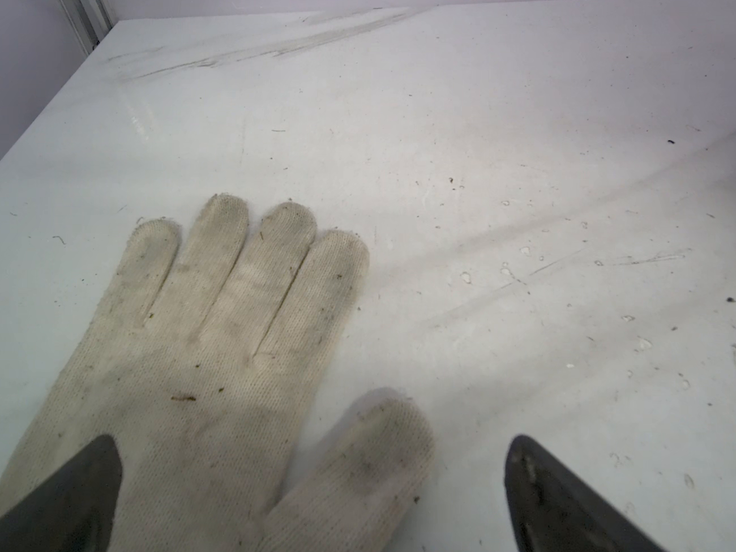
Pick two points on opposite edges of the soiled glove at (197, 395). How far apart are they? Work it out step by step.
Actual span ~ 14.4 cm
Endpoints: (85, 335), (406, 509)
Apparent span = sqrt((406 - 85)**2 + (509 - 335)**2) = 365 px
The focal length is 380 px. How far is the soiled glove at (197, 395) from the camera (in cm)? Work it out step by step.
Distance = focal length * actual span / apparent span = 380 * 14.4 / 365 = 15.0 cm
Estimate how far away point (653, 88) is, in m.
0.25
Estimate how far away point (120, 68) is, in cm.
33.0
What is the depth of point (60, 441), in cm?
14.0
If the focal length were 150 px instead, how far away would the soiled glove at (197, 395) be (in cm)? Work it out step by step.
Distance = focal length * actual span / apparent span = 150 * 14.4 / 365 = 5.9 cm
